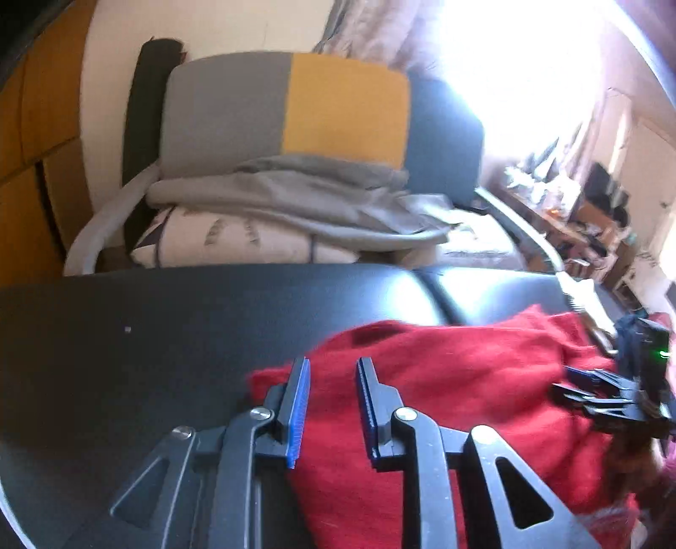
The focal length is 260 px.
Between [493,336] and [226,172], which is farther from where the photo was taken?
[226,172]

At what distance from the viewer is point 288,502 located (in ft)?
0.42

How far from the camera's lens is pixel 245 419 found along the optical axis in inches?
2.90

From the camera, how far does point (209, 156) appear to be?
59.0 cm

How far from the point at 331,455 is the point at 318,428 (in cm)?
2.0

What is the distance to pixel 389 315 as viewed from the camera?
269mm

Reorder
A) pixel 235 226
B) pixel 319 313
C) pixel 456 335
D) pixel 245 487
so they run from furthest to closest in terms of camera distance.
pixel 235 226, pixel 319 313, pixel 456 335, pixel 245 487

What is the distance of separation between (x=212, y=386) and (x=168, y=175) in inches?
26.99

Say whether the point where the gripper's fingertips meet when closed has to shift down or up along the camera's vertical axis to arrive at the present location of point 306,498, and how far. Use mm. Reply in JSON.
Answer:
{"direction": "down", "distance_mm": 81}

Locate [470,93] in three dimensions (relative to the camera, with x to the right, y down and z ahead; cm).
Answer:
(51.5, -75.1, 65.5)

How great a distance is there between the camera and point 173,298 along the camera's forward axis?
0.775 ft

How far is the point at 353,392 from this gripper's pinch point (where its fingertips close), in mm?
43

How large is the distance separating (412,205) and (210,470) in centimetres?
71.8

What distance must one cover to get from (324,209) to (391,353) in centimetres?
43.6

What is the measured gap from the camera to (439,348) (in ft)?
0.59

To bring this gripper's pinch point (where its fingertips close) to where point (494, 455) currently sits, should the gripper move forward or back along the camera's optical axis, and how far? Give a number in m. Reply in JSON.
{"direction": "back", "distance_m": 0.077}

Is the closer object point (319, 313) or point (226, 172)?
point (319, 313)

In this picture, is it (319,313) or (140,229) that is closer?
(319,313)

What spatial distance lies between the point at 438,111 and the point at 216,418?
3.219 feet

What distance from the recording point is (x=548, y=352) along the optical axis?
197 millimetres

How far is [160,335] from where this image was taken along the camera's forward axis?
203mm

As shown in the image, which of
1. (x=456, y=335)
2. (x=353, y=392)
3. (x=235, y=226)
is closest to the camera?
(x=353, y=392)

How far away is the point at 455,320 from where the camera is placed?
0.28 meters

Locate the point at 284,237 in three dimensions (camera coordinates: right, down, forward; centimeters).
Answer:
(-9.7, -11.2, 50.8)

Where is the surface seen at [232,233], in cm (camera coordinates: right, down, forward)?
(-19.7, -11.8, 47.7)

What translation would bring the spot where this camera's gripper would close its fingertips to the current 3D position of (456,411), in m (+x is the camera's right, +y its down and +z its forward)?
(0.085, 0.046, 0.021)

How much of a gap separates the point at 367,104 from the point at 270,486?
85.2cm
